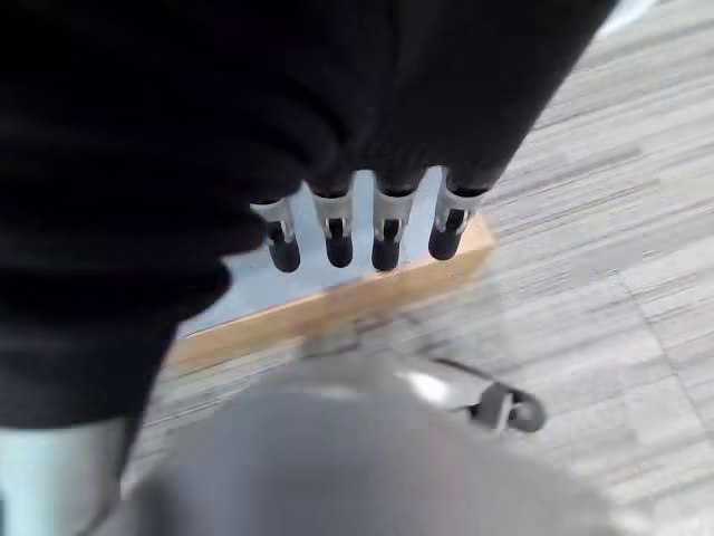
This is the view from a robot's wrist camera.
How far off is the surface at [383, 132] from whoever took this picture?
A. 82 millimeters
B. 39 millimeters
A
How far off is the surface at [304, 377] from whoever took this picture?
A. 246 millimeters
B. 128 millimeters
A
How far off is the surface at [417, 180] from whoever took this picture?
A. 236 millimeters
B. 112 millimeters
B
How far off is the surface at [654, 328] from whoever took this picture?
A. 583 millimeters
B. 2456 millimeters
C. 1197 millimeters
A
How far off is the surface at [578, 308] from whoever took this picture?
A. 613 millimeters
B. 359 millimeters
A
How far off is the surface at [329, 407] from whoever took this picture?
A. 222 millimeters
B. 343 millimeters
A
